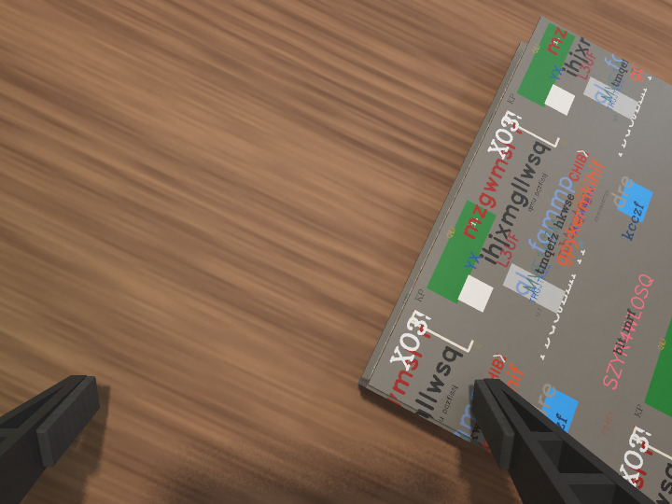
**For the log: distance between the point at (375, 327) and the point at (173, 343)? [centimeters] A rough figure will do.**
6

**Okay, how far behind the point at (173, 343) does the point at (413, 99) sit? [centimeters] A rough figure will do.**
2

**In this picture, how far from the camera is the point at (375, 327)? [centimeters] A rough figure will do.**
13

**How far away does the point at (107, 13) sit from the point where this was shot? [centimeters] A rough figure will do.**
14

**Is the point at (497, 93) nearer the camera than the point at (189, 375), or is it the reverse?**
point at (189, 375)

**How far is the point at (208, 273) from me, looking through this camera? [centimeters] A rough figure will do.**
13

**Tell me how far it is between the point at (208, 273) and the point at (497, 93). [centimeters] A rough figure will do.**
11

